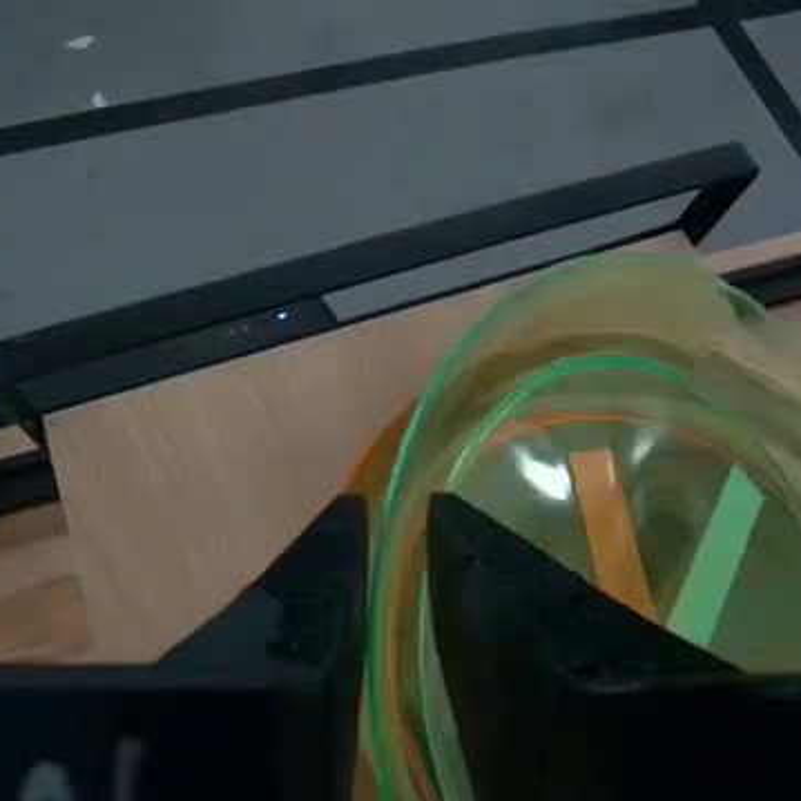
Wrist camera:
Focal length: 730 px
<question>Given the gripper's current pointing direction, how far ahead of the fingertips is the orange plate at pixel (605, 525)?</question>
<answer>0.066 metres</answer>
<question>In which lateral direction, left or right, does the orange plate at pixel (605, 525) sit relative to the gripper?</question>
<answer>Right</answer>
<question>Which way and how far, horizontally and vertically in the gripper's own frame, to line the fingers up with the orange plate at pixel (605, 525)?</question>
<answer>0.057 metres to the right, 0.035 metres down</answer>
